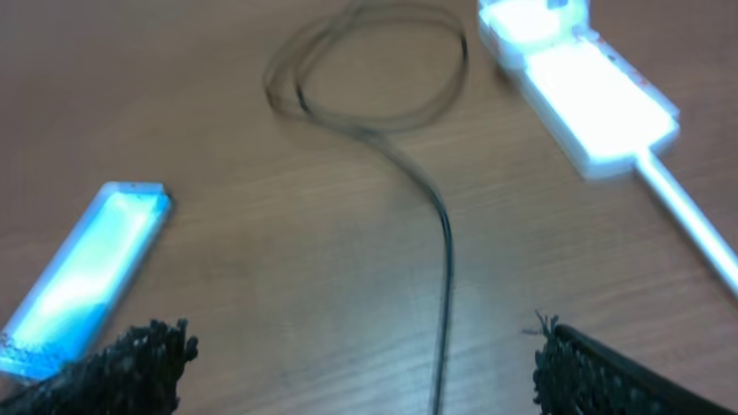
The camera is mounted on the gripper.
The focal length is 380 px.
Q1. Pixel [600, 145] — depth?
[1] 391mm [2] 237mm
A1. [2] 237mm

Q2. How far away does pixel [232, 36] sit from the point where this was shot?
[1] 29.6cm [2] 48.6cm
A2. [2] 48.6cm

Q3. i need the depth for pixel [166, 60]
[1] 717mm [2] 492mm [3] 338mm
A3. [2] 492mm

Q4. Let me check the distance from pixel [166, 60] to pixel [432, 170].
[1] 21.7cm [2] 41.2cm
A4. [2] 41.2cm

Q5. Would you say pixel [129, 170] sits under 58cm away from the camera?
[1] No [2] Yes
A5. [2] Yes

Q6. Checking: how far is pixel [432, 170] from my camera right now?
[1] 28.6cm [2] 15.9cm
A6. [1] 28.6cm

